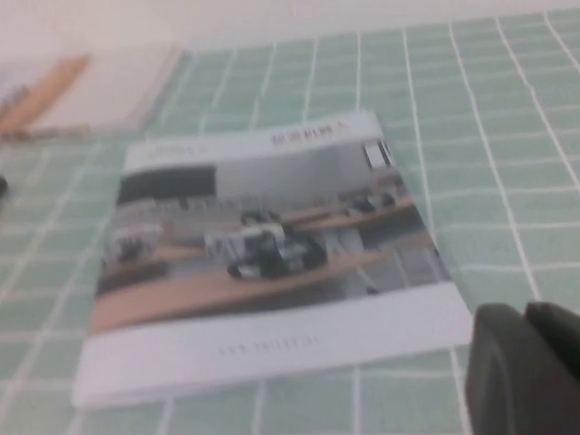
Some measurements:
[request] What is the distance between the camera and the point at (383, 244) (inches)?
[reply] 16.1 in
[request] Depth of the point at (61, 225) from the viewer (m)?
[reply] 0.495 m
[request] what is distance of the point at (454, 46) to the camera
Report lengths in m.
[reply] 0.673 m
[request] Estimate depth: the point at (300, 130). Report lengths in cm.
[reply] 56.0 cm
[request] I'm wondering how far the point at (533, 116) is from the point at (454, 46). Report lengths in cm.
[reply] 17.8 cm
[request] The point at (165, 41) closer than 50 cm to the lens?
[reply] no
